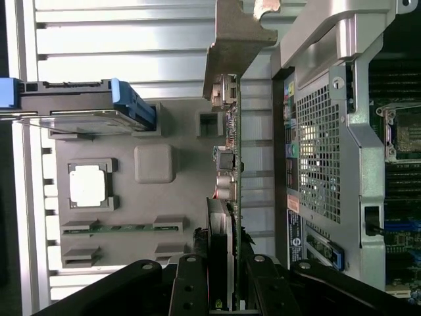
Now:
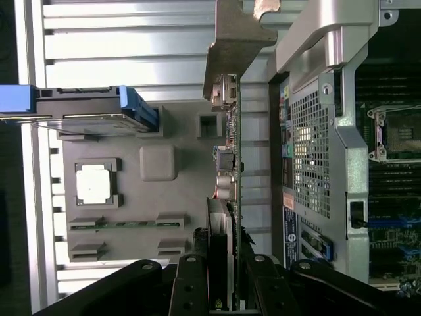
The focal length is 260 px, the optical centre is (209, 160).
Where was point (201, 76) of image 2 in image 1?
[201, 73]
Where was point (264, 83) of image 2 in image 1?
[267, 80]
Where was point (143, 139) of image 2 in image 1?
[140, 138]
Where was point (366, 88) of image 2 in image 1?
[374, 85]
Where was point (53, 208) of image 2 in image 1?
[46, 211]
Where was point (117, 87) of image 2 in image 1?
[109, 81]
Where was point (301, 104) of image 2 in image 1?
[308, 101]
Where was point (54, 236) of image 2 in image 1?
[47, 240]
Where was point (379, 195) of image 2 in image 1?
[388, 198]
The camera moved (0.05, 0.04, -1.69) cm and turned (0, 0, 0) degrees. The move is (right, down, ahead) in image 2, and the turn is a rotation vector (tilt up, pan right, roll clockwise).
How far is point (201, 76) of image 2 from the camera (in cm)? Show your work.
In image 1: (201, 73)
Lens distortion: small
Without the rotation = (201, 73) rotated by (0, 0, 0) degrees = (201, 73)
Disparity in y = 73 - 76 = -3 px, too small to triangulate
Estimated depth: about 35.1 cm
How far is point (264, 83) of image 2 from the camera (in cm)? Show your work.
In image 1: (267, 80)
Lens distortion: small
Without the rotation = (267, 80) rotated by (0, 0, 0) degrees = (267, 80)
Disparity in x = 267 - 264 = 3 px, too small to triangulate
Estimated depth: about 35.3 cm
